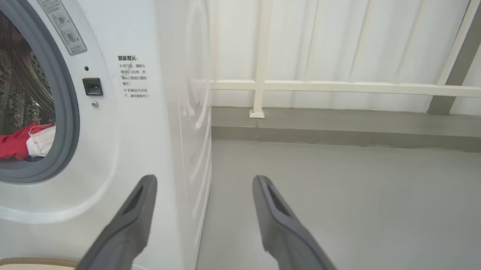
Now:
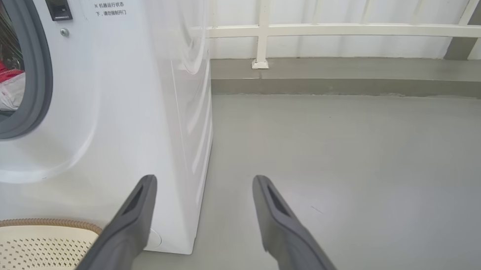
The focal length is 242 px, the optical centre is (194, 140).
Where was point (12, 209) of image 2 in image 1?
[19, 247]
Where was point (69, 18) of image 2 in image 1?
[100, 94]
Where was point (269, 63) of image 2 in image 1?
[265, 113]
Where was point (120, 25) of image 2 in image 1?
[142, 104]
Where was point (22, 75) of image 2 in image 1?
[53, 128]
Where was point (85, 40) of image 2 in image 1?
[111, 110]
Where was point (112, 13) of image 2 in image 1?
[137, 95]
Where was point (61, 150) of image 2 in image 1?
[76, 195]
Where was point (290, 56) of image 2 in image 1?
[285, 107]
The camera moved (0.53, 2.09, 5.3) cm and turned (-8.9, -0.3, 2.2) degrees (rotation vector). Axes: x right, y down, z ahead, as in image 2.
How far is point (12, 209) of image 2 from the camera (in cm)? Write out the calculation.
Same point in image 1: (19, 247)
Lens distortion: too large to triangulate
Depth by eye ≈ 45.4 cm
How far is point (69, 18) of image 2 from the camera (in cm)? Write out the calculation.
Same point in image 1: (100, 94)
Lens distortion: small
With the camera's turn undone = (100, 94) rotated by (8.9, 0.3, -2.2) degrees = (95, 58)
Shift in y = 58 - 18 = 40 px
Pixels from centre = 58 - 140 = -82 px
Depth = (focal length · move down - pixels from centre · move ahead) / shift = (242 · 2.09 - (-82) · 5.3) / 40 = (505.78 - (-434.6)) / 40 = 940.38 / 40 = 23.5 cm
